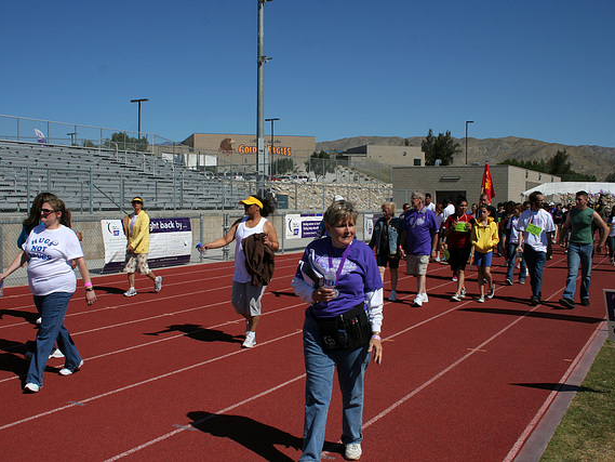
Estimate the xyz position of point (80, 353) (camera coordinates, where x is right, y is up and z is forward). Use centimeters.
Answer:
(-293, -158, 734)

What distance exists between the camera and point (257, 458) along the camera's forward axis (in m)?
4.34

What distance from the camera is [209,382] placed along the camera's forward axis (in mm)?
6161

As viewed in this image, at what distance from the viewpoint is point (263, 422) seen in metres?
5.04

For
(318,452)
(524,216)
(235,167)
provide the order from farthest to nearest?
(235,167) → (524,216) → (318,452)

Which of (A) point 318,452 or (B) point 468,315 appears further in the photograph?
(B) point 468,315

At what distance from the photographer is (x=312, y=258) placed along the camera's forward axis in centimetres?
405

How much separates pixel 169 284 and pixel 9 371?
6883 millimetres

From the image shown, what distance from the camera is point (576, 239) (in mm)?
10284

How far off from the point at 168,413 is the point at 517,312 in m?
7.02

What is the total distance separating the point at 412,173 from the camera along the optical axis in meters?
49.7

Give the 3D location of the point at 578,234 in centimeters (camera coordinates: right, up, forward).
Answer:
(491, -6, 1027)

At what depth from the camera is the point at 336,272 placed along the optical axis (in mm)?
3963

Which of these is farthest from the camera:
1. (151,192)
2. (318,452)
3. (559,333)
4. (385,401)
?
(151,192)

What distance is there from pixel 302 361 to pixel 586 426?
323 cm

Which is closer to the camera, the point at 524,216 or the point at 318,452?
the point at 318,452

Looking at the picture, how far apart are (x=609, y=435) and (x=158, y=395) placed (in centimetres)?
412

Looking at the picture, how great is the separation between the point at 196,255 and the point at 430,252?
34.0 feet

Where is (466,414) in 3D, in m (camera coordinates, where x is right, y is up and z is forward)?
(1.46, -1.68, 5.20)

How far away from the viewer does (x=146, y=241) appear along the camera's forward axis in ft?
38.0

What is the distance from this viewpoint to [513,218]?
1499 cm

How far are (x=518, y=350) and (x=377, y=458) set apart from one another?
12.9 ft

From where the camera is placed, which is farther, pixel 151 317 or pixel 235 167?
pixel 235 167
